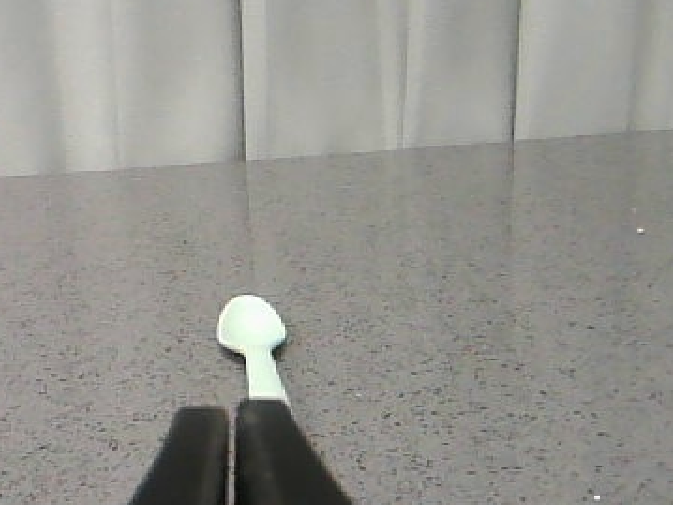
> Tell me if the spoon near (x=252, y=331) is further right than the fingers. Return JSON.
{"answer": true}
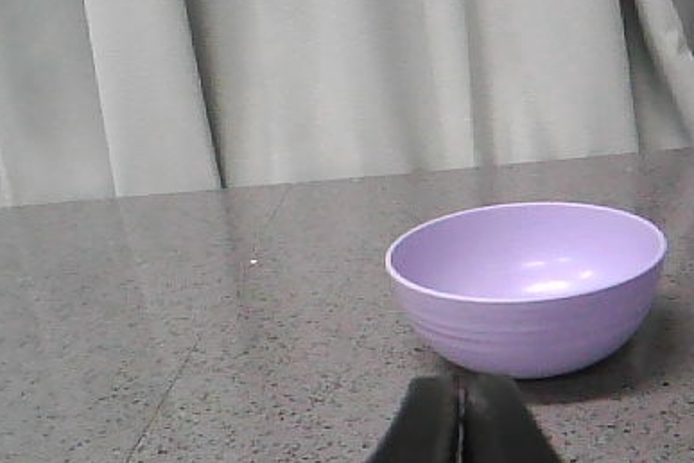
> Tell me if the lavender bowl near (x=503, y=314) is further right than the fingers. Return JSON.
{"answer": true}
